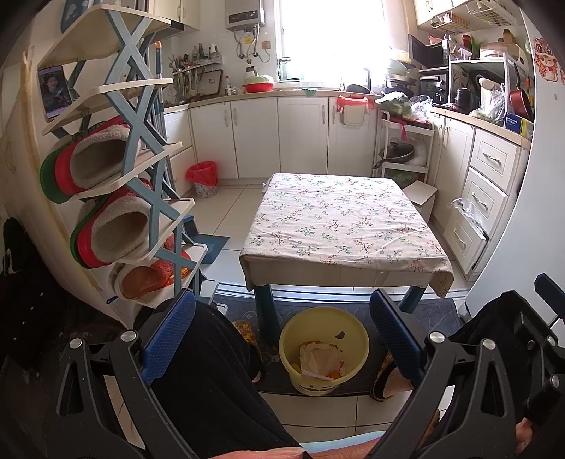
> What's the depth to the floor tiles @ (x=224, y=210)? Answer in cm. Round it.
156 centimeters
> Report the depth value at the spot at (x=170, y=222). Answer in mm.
477 millimeters
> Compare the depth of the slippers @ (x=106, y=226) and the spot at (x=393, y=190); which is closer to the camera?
the slippers @ (x=106, y=226)
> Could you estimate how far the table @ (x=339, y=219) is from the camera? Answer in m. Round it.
0.60 meters
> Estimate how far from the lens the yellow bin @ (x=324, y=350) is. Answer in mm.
599 millimeters
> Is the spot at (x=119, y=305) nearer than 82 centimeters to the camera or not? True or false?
true
